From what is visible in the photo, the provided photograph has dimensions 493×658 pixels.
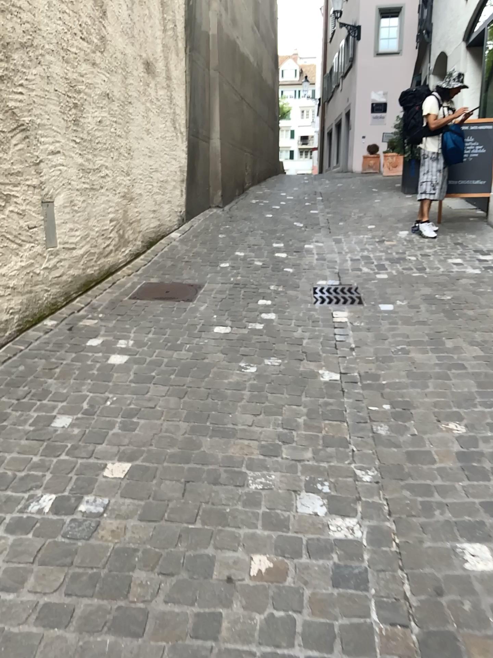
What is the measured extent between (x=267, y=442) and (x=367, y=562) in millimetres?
718

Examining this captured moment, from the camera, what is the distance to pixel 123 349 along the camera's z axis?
10.4 ft

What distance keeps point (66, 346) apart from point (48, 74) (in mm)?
1763

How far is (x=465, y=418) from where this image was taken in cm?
246

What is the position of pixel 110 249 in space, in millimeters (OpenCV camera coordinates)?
(-1103, -591, 4508)

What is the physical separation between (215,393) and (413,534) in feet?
3.89

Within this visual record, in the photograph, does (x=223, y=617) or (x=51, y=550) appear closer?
(x=223, y=617)

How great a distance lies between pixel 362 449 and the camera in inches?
89.5

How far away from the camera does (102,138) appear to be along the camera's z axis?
4.29m

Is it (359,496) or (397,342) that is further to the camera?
(397,342)

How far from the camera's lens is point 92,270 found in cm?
417

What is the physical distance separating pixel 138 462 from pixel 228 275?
273cm

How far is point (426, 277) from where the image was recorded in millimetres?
4570

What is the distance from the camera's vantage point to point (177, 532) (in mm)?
1798

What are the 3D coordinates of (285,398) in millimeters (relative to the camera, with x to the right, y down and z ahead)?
(192, 372, 2678)

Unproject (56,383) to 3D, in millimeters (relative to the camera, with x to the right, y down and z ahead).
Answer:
(-948, 307, 2768)

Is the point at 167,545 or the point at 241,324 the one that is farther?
the point at 241,324

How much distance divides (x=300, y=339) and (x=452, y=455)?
4.35 ft

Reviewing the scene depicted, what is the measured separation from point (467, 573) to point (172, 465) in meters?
1.09

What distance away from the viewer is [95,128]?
4.15 metres

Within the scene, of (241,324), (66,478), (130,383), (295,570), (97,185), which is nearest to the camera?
(295,570)

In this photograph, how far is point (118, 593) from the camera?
1.58 m

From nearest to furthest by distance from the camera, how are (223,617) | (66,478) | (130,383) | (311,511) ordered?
1. (223,617)
2. (311,511)
3. (66,478)
4. (130,383)
